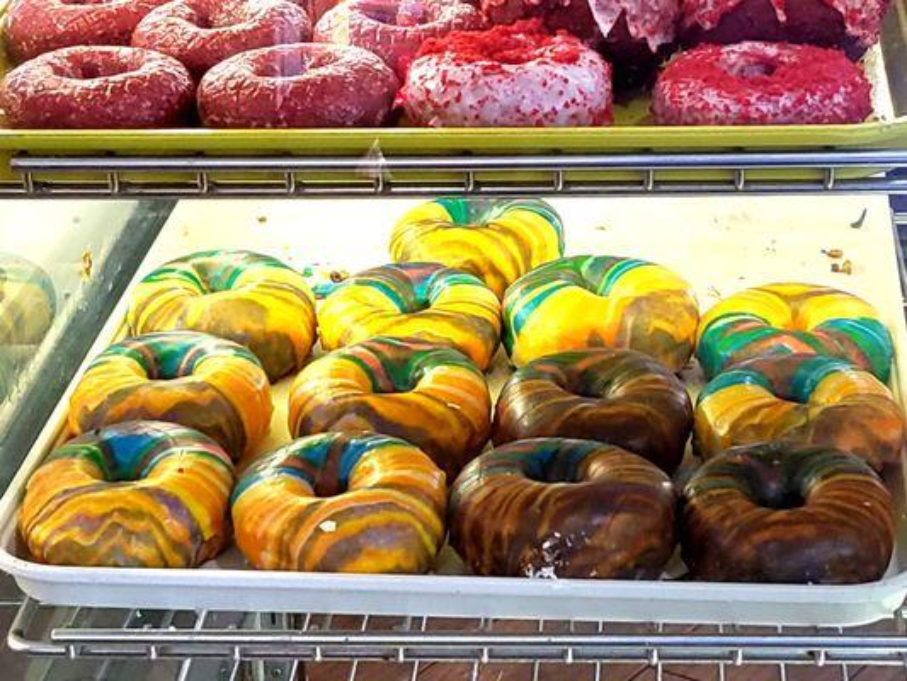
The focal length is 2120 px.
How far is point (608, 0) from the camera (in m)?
0.95
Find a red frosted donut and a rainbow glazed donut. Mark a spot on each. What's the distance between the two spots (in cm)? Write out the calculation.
Red frosted donut: pixel (761, 87), depth ~ 90.1 cm
Rainbow glazed donut: pixel (564, 511), depth ~ 94.1 cm
Difference across the image ~ 20.1 cm
Depth difference = 94.1 - 90.1 = 4.0 cm
Total distance = sqrt(difference across the image**2 + depth difference**2) = sqrt(20.1**2 + 4.0**2) = 20.5 cm
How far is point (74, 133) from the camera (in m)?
0.90
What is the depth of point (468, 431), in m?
1.03
